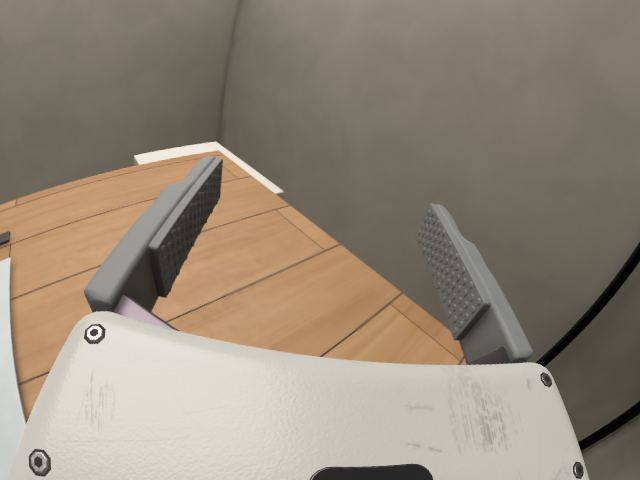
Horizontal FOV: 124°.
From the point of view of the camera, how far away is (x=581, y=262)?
797mm

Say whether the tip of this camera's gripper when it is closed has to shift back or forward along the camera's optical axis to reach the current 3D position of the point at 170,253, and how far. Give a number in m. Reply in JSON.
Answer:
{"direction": "back", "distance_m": 0.058}

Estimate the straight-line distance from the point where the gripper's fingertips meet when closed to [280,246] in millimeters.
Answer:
413

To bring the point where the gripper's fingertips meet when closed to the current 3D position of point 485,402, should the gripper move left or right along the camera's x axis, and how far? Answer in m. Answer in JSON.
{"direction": "right", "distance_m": 0.029}

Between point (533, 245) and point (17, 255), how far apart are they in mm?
1497

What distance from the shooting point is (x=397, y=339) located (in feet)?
1.415

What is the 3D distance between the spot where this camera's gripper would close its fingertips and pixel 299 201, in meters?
1.693

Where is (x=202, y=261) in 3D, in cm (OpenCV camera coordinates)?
(-19.7, 3.6, 47.0)

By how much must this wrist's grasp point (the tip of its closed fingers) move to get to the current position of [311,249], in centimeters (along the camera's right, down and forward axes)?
(-1.9, 3.8, 41.8)

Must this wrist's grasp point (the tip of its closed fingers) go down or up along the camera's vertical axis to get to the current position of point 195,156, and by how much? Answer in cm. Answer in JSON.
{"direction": "up", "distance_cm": 22.1}

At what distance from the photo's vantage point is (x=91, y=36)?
1110 mm

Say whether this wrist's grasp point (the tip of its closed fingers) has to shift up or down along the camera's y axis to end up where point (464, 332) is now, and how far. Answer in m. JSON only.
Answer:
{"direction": "down", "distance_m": 0.055}

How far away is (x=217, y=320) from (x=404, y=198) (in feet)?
3.597

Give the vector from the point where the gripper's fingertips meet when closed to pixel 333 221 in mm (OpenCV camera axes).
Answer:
(73, -84, 1518)

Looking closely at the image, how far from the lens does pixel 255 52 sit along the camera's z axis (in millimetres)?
1695

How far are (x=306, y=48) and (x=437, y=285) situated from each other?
5.510 feet

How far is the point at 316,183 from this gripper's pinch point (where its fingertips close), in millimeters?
1554

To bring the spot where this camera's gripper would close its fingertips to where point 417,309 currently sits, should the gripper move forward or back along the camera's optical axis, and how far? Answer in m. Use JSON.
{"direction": "forward", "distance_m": 0.349}

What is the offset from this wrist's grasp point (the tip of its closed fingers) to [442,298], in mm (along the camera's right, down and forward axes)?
(49, 45, -29)

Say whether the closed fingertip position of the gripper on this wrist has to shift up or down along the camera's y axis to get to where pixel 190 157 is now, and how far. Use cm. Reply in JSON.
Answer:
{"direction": "up", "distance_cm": 21.6}
